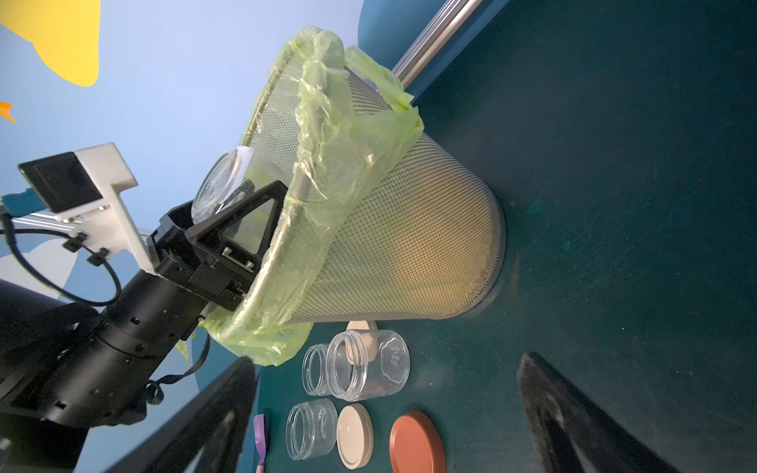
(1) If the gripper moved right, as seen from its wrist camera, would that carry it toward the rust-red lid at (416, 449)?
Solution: yes
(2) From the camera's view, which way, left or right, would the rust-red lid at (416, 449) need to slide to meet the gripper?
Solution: left
